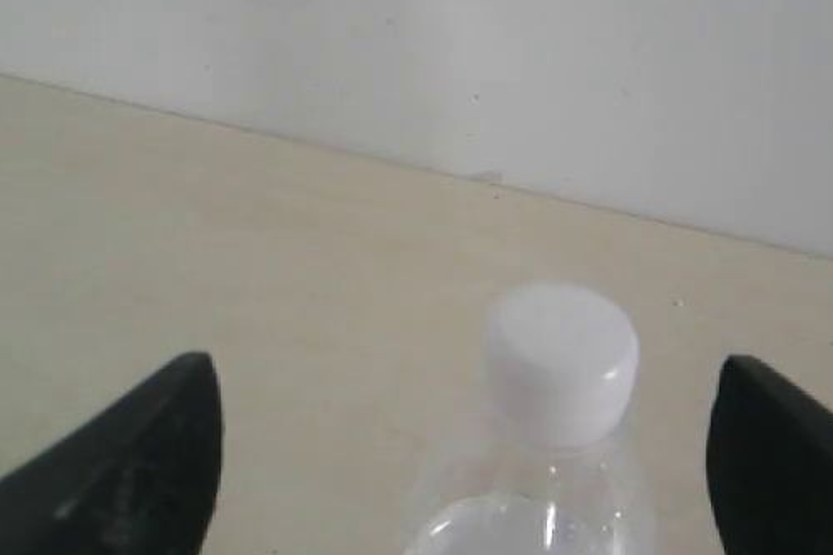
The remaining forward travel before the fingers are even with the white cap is 3.8 centimeters.
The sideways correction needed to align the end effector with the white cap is 1.7 centimeters to the right.
